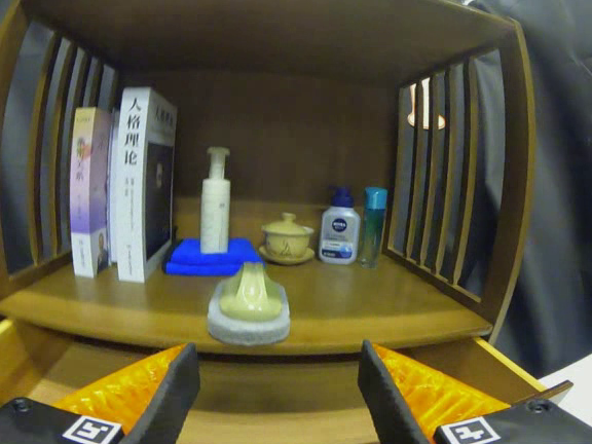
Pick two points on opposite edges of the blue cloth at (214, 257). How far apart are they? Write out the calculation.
Real span ~ 12.6 cm
Edges: (170, 257), (260, 257)
Apparent span = 260 - 170 = 90 px
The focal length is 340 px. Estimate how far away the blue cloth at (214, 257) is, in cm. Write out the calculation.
Depth = focal length * real span / apparent span = 340 * 12.6 / 90 = 47.6 cm
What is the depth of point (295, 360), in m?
0.401
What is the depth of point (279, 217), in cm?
61.3
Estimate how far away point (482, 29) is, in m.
0.280
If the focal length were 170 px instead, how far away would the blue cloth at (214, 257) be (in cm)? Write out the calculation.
Depth = focal length * real span / apparent span = 170 * 12.6 / 90 = 23.8 cm
